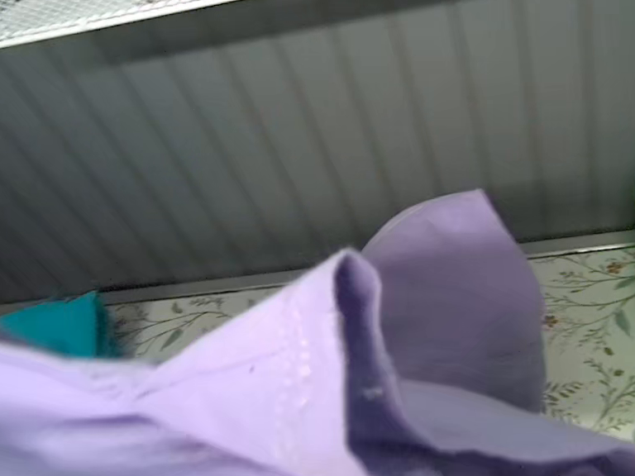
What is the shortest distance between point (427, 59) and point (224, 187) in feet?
0.947

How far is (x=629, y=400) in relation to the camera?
17.16 inches

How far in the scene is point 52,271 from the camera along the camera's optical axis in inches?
34.62

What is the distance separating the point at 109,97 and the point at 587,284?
52.7 centimetres

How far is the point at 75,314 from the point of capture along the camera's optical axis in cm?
71.8

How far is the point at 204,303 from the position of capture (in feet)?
2.461

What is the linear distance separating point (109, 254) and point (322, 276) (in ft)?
2.513

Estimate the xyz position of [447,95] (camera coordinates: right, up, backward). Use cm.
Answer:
(12.9, 13.1, -53.4)

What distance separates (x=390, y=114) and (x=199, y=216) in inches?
11.30

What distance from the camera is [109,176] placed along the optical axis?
28.61 inches

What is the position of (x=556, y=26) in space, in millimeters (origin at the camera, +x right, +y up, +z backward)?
(210, 177, -458)

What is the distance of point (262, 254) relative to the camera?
761 mm

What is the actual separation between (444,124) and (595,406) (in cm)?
29.4

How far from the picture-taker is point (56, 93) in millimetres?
661

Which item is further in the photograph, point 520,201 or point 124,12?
point 520,201

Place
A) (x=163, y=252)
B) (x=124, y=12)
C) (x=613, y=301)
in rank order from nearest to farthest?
(x=124, y=12) → (x=613, y=301) → (x=163, y=252)

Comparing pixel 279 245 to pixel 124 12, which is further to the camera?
pixel 279 245

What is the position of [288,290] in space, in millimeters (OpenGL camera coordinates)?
(-4, -10, -113)

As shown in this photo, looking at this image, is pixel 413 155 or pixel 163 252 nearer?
pixel 413 155

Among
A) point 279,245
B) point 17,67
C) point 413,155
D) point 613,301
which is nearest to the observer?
point 613,301

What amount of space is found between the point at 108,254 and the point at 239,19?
39.9 centimetres

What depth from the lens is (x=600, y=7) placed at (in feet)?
1.430

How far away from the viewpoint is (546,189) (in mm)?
576
